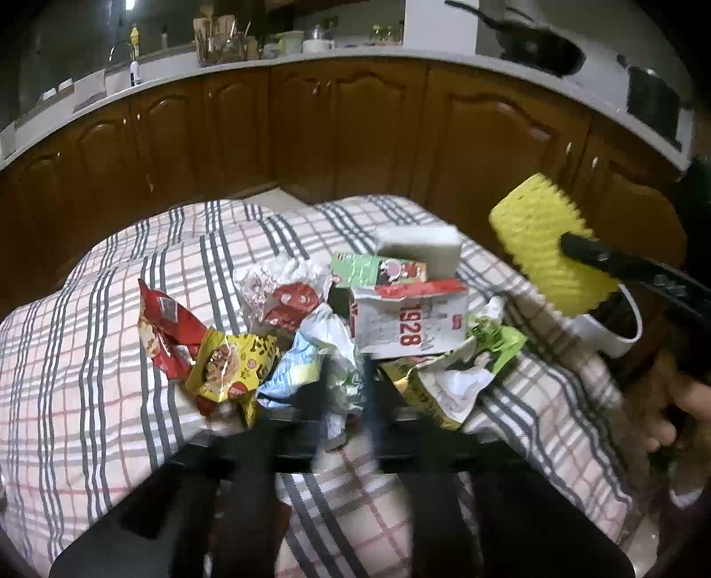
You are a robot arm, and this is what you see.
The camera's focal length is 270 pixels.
The point at column 536, row 366 or the point at column 120, row 385, farther from camera?

point at column 536, row 366

What distance is the point at column 128, row 189 from the camera at? Give it in millimetres. No need to be exact.

916

dist the point at column 305, row 178 to the point at column 120, row 385? Give it in millimetres. No need to be exact.

1258

Along the viewing direction, how far away is the point at column 269, row 196? Give it in millimetres. No need to be exact.

1432

Along the viewing direction, how far away is the point at column 127, row 435? Give it in millimetres. No need to be exact.

137

Which of the point at column 526, row 423 and the point at column 305, row 178 is at the front, depth-wise?

point at column 526, row 423

